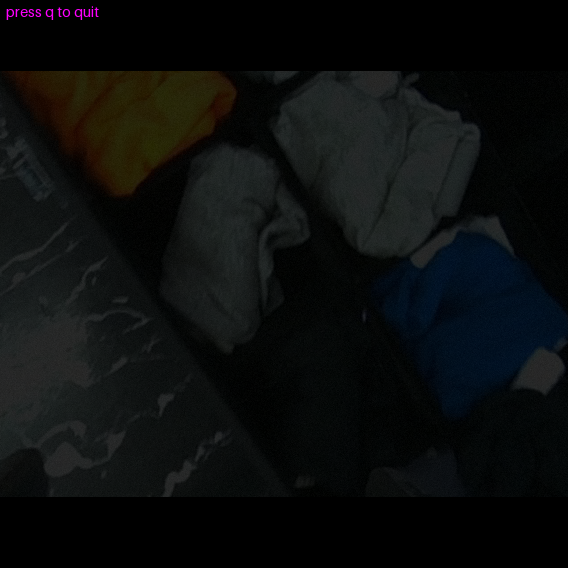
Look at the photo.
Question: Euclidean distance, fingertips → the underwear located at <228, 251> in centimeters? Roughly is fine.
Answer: 18

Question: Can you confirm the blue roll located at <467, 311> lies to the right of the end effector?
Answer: yes

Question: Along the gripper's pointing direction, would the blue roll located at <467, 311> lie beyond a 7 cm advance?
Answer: yes

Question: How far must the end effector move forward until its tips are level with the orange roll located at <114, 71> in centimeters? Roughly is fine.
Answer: 19

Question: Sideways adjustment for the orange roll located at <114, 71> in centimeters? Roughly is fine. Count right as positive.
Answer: -3

